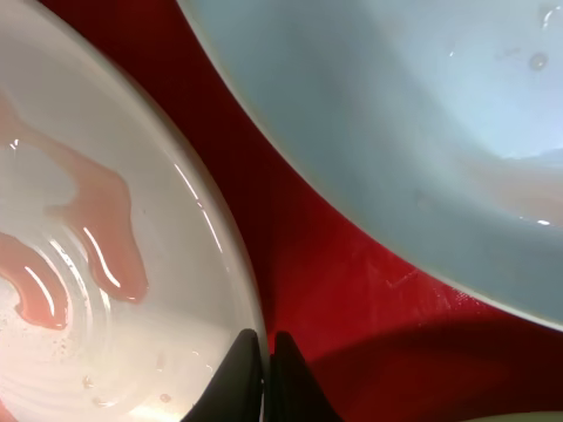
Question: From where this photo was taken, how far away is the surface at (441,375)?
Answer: 99mm

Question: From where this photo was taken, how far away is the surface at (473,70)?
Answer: 70mm

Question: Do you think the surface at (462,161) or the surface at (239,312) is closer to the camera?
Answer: the surface at (462,161)

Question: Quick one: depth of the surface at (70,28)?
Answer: 89mm

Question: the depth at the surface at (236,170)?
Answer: 92mm

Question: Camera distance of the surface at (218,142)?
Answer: 91mm

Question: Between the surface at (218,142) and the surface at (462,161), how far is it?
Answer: 53mm

